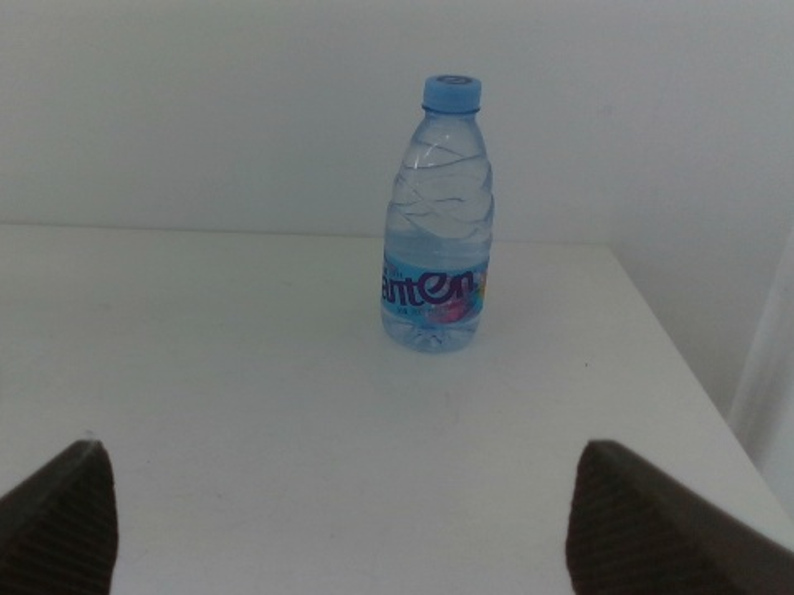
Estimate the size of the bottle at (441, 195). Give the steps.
Actual size: about 16.8 cm
Endpoints: (430, 351), (450, 74)
Apparent size = sqrt((450 - 430)^2 + (351 - 74)^2) = 278 px
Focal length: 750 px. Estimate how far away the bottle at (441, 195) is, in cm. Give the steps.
Distance from the camera = focal length * actual size / apparent size = 750 * 16.8 / 278 = 45.3 cm
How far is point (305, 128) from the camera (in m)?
0.603
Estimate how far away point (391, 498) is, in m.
0.361
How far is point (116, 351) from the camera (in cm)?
47.1
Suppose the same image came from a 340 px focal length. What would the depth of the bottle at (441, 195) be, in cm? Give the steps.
Distance from the camera = focal length * actual size / apparent size = 340 * 16.8 / 278 = 20.5 cm
